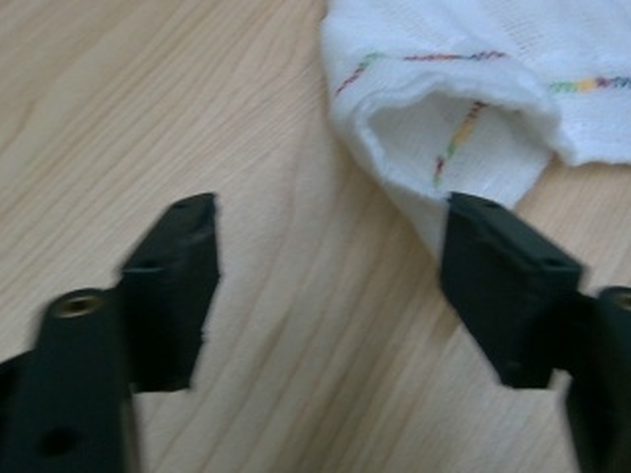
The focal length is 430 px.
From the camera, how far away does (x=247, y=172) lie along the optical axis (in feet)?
0.499

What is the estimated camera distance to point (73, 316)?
0.068 meters

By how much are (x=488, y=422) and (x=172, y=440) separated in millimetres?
88

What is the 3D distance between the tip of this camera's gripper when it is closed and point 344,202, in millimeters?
40

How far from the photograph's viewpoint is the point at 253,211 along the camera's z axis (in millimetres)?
146

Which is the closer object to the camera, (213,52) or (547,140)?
(547,140)

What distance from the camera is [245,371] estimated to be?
0.126 m

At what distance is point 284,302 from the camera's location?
0.134 m

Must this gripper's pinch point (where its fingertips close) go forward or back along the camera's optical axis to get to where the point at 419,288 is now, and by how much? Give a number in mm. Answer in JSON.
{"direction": "forward", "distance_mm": 27}

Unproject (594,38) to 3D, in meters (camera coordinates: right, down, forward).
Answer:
(0.109, -0.078, 0.169)

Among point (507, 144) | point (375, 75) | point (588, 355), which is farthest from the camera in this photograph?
point (507, 144)

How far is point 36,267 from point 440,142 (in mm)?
140

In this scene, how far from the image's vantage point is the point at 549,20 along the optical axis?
171 millimetres

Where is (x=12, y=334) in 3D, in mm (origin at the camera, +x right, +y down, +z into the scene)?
(-96, 31, 131)

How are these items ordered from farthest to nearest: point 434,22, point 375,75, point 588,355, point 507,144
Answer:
point 434,22 > point 507,144 > point 375,75 > point 588,355

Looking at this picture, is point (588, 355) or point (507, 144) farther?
point (507, 144)

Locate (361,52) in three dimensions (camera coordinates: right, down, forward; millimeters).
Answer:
(16, -65, 152)

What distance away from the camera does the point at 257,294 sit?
135 millimetres

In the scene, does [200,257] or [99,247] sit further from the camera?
[99,247]

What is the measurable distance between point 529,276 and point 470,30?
0.134 m

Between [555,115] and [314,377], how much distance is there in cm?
11.4

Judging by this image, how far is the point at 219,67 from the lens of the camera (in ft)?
0.564

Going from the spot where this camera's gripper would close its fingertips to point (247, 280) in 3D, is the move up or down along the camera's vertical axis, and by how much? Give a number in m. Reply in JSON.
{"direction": "down", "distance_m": 0.019}

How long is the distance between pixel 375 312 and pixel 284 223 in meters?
0.042

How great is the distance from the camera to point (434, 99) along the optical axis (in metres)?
0.140

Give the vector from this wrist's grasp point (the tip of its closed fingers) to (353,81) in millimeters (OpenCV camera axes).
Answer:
(10, -43, 24)

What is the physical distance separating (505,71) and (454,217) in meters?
0.069
